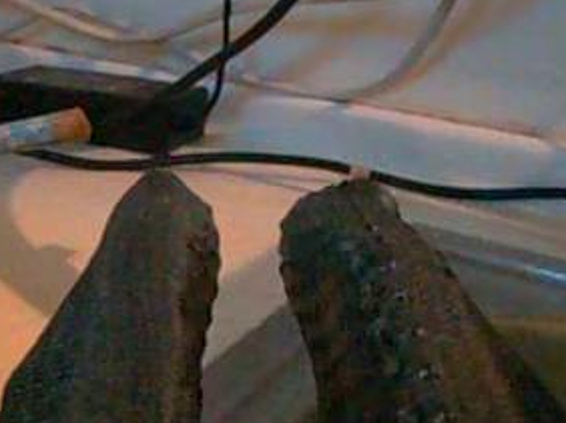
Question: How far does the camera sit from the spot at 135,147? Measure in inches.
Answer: About 17.9 in.

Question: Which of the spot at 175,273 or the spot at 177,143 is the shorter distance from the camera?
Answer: That's the spot at 175,273.

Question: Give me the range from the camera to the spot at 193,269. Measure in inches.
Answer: The spot at 193,269 sits about 3.3 in away.

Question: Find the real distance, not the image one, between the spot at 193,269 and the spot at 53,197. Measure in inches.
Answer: About 12.8 in apart.

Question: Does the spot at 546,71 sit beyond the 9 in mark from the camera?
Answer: yep

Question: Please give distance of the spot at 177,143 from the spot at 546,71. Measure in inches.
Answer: approx 7.9 in

